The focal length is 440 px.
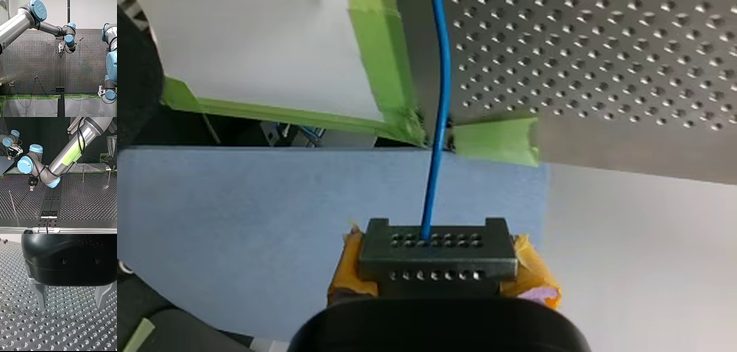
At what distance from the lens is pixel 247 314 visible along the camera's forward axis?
0.807m

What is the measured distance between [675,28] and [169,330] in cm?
89.7

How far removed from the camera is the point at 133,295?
2.426 feet

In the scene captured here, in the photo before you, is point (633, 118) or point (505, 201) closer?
point (633, 118)

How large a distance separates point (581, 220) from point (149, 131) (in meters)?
0.715

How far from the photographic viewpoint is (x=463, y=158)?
46.3 cm

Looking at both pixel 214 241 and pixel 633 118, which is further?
pixel 214 241

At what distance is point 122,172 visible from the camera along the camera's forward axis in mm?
534

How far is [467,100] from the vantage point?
1.297ft

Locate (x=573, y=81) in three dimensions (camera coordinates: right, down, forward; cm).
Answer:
(11.6, -8.5, 35.4)

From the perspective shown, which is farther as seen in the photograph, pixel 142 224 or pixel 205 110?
pixel 142 224

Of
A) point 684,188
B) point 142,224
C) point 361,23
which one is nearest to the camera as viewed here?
point 361,23

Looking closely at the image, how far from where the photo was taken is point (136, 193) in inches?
22.09

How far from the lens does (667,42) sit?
307 mm

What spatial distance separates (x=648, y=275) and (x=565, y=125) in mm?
450

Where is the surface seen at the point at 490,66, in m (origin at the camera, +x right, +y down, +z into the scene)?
(0.050, -0.099, 0.359)

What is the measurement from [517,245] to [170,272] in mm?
733

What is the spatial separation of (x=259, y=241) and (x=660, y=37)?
1.725ft

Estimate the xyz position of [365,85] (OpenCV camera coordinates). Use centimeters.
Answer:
(-6.1, -9.7, 41.8)

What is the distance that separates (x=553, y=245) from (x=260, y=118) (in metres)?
0.488

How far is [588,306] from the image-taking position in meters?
0.803

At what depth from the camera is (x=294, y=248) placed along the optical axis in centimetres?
61.3

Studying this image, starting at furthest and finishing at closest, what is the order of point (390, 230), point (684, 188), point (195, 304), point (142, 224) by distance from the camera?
point (195, 304), point (142, 224), point (684, 188), point (390, 230)
